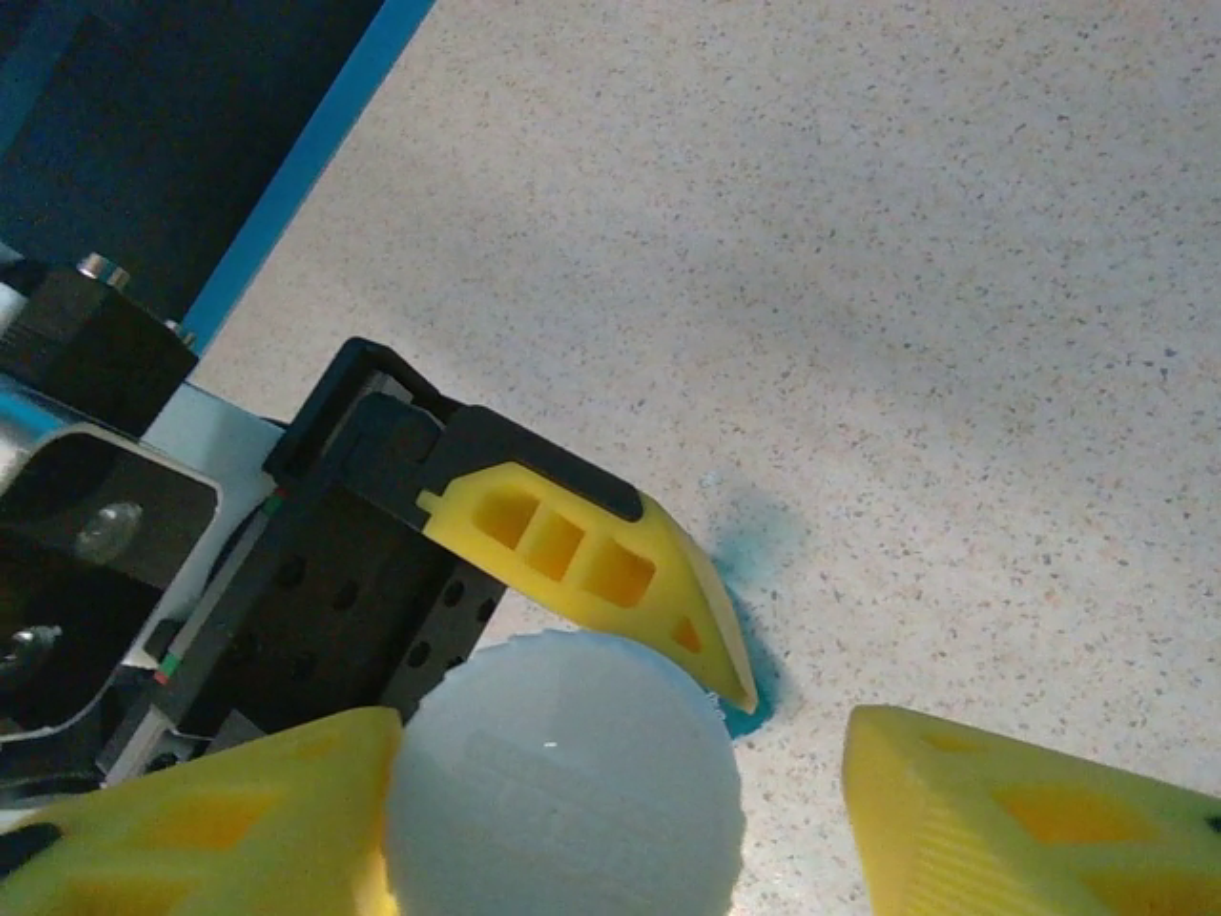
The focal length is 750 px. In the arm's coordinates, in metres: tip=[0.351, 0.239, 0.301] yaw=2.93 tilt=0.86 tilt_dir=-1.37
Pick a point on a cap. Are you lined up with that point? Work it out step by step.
Cap: pixel (563, 783)
Where the gripper would land if lowered straight down: (624, 743)
Gap right in the image ≈ -0.001 m
Gap up in the image ≈ -0.003 m
Image right, in the arm's axes = (cos(yaw), sin(yaw)) = (cos(2.93), sin(2.93)) = (-0.978, 0.210)
Image up, in the arm's axes = (-sin(yaw), cos(yaw)) = (-0.210, -0.978)
Move = gap right × image right + gap up × image up = -0.001 × (-0.978, 0.210) + (-0.003) × (-0.210, -0.978) = (0.002, 0.003) m
Target = tip + move = (0.351, 0.239) + (0.002, 0.003) = (0.353, 0.242) m
Distance to move = √(0.002² + 0.003²) = 0.004 m
Lined up (within 0.02 m)? 0.004 < 0.02, so yes
